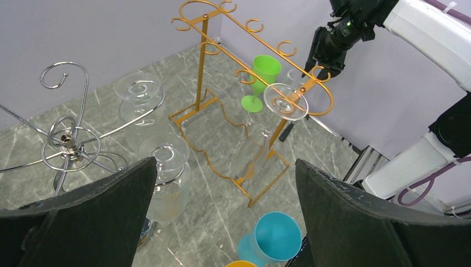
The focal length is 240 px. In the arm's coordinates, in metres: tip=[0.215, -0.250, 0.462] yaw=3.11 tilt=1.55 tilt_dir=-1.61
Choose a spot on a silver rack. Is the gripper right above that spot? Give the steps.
Silver rack: pixel (66, 142)
Going straight down, the gripper lands: below the picture
Offset right in the picture ≈ -0.150 m
Offset up in the picture ≈ 0.066 m
Picture right, in the arm's axes = (cos(yaw), sin(yaw)) = (cos(3.11), sin(3.11)) = (-1.000, 0.032)
Picture up, in the arm's axes = (-sin(yaw), cos(yaw)) = (-0.032, -1.000)
Move = offset right × picture right + offset up × picture up = -0.150 × (-1.000, 0.032) + 0.066 × (-0.032, -1.000) = (0.148, -0.071) m
Goal = tip + move = (0.215, -0.250) + (0.148, -0.071) = (0.363, -0.321) m
Distance to move = √(0.148² + (-0.071)²) = 0.164 m
Lined up (within 0.02 m)? 0.164 ≥ 0.02, so no
